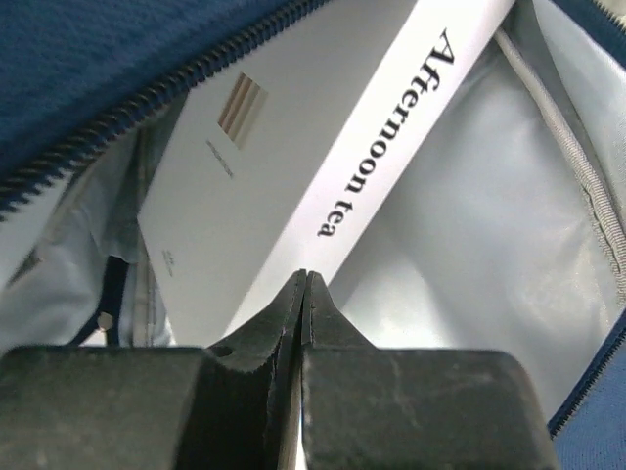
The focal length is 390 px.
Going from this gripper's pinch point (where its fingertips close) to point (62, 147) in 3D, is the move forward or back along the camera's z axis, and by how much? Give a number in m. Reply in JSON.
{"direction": "back", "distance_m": 0.044}

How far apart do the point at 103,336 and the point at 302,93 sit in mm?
351

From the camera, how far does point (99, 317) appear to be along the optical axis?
1.281 feet

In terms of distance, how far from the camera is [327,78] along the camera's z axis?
156 mm

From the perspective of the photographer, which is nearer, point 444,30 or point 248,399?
point 248,399

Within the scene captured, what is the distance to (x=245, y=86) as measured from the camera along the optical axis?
0.214 meters

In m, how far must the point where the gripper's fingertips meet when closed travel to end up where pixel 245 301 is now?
0.042

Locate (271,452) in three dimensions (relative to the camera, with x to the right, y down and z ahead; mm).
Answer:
(-9, 39, 69)

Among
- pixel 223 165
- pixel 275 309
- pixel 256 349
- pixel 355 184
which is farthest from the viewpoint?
pixel 223 165

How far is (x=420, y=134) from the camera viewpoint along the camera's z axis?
0.517 ft

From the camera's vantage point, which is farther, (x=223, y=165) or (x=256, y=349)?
(x=223, y=165)

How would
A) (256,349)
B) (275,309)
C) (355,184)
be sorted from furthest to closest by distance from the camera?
(355,184) → (275,309) → (256,349)

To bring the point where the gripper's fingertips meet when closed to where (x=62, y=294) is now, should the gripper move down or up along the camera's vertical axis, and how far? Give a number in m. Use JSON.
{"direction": "down", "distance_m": 0.040}

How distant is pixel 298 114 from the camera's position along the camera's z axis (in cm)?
16.8

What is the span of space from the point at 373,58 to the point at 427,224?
13.9 centimetres

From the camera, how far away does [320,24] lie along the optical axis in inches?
6.53

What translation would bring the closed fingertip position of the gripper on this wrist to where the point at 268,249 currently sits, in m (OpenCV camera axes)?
(-0.017, -0.011, 0.019)

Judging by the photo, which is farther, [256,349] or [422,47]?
[422,47]

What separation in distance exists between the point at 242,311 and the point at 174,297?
8.7 centimetres

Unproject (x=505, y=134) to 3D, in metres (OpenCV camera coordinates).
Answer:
(0.112, -0.060, 0.232)

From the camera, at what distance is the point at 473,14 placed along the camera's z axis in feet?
0.449

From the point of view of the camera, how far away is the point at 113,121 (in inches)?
4.31

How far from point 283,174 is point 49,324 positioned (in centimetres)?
32.4

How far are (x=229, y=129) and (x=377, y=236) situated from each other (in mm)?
120

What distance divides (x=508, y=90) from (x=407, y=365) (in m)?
0.244

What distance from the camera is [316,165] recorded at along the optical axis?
151 millimetres

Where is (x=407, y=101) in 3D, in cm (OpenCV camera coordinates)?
(3.3, -5.0, 14.6)
